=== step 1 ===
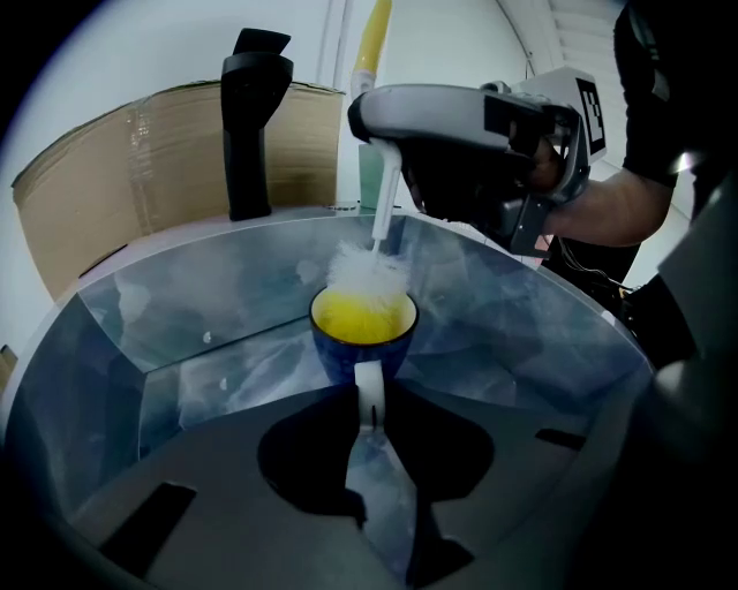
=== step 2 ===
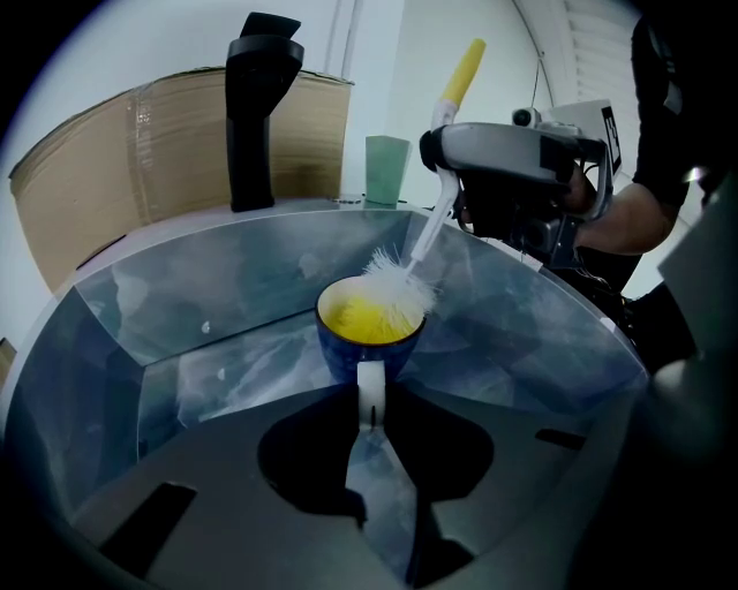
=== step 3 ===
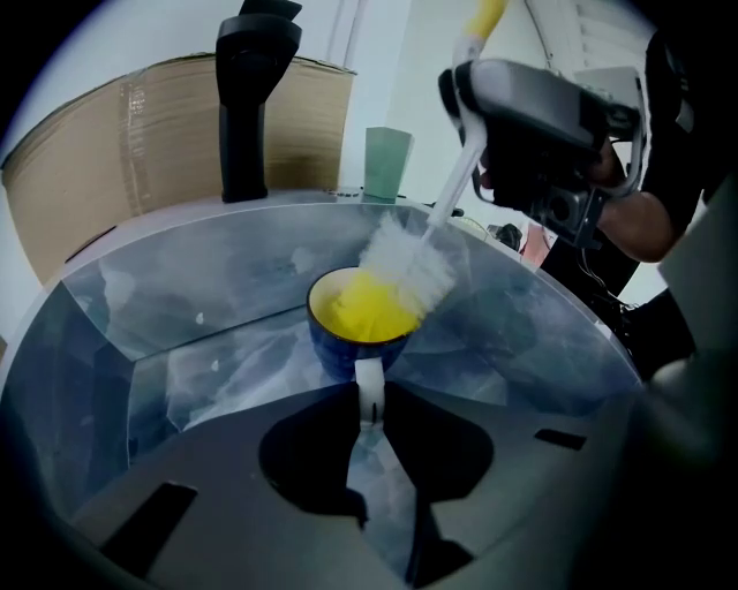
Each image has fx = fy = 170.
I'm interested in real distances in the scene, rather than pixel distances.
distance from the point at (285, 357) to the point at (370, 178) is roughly 265 mm
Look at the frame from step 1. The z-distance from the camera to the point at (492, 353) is 197 mm.
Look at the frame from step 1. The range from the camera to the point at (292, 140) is 205 mm.
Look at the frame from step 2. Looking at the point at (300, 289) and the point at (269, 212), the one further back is the point at (300, 289).
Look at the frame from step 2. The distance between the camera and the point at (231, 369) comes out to 157 mm.
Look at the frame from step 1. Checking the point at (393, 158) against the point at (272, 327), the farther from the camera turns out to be the point at (272, 327).
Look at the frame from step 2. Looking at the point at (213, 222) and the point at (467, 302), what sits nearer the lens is the point at (213, 222).
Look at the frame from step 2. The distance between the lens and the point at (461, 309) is 224 mm.
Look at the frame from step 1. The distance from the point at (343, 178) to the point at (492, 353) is 386 mm.
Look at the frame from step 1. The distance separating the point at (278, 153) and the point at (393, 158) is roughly 233 mm.
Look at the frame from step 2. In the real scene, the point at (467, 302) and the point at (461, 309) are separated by 15 mm, point to point.
